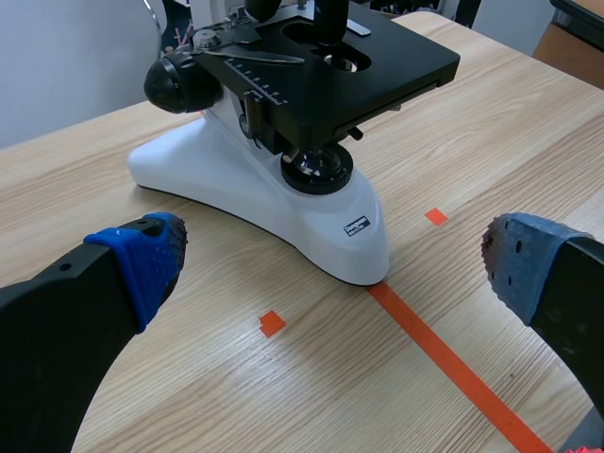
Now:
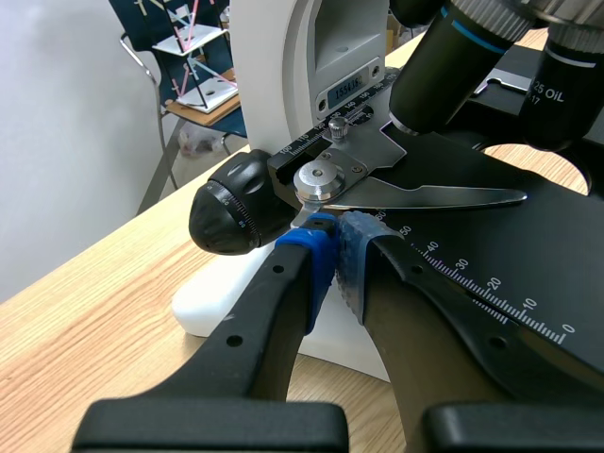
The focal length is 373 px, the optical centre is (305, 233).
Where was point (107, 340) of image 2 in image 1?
[75, 183]
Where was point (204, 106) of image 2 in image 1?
hidden
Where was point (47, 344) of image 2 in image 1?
[30, 180]
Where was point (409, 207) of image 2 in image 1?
[246, 57]
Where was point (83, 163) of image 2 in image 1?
[79, 89]
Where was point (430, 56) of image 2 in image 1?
out of view
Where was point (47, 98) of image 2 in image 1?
[55, 20]
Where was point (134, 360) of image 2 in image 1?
[93, 197]
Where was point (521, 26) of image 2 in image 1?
out of view
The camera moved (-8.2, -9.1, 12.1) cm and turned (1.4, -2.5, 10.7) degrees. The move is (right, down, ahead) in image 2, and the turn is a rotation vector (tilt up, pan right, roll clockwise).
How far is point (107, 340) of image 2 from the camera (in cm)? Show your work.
Same point in image 1: (75, 183)
Lens distortion: small
Corrected for the turn = (75, 183) rotated by (-1.4, 2.5, -10.7) degrees = (93, 234)
Parallax in y = 234 - 340 = -106 px
Pixels from centre = 234 - 233 = 1 px
Depth = (focal length * move down - pixels from centre * move ahead) / parallax = (373 * (-9.1) - 1 * 12.1) / (-106) = (-3394.3 - 12.1) / (-106) = -3406.4 / (-106) = 32.1 cm
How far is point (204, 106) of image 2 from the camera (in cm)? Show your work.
Same point in image 1: hidden, so can't triangulate
Depth: about 107.0 cm
